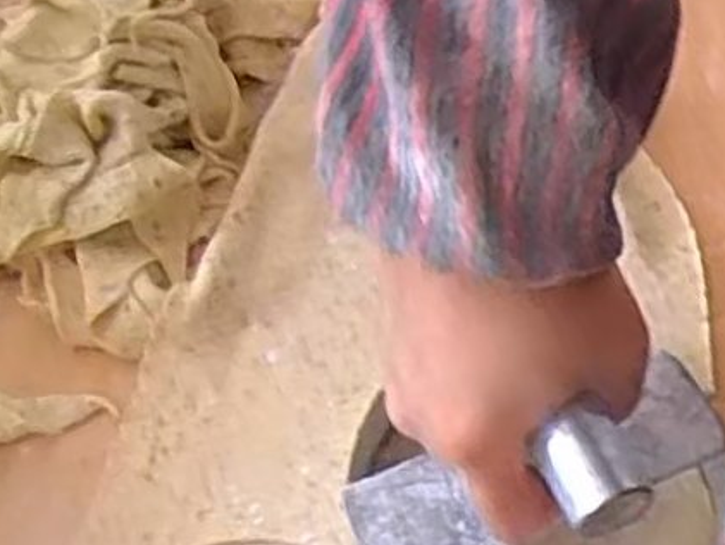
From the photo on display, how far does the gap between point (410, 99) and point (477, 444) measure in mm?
108

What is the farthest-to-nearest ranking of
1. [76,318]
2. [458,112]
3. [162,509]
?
[76,318] → [162,509] → [458,112]

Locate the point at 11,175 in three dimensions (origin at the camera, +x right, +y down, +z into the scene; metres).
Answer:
(-0.167, -0.046, 0.539)

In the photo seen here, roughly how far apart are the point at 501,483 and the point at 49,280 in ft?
0.862

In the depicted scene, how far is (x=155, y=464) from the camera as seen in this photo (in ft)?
1.568

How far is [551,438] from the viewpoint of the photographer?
348 millimetres

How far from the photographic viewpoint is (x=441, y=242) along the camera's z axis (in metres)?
0.322

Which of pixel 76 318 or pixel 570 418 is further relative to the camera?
pixel 76 318

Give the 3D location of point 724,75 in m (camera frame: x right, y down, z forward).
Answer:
(0.185, -0.101, 0.582)

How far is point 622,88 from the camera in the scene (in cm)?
32.8

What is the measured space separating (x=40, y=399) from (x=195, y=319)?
7.6 centimetres

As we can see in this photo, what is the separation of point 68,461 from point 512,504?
213mm

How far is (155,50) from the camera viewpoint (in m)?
0.551

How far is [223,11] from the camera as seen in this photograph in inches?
23.72

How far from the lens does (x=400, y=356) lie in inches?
14.42

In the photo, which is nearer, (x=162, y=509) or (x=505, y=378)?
(x=505, y=378)

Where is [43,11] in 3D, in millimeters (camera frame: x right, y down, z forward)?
(-154, -126, 546)

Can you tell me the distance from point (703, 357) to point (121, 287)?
25.9cm

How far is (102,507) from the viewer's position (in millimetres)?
469

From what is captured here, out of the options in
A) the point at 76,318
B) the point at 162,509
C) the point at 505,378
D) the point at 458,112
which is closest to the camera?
the point at 458,112

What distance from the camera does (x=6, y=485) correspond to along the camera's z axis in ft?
1.569

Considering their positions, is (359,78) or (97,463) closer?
(359,78)

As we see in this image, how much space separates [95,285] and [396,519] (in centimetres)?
19.0
